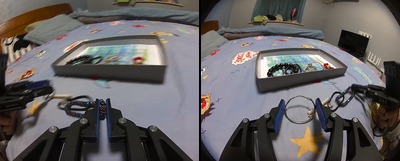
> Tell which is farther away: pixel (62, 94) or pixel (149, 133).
pixel (62, 94)
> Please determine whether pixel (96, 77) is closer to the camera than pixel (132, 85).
no
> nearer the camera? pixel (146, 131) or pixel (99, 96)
pixel (146, 131)
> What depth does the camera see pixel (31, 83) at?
roughly 19.7 centimeters
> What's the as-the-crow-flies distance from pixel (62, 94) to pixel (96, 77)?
roughly 7.9 centimeters
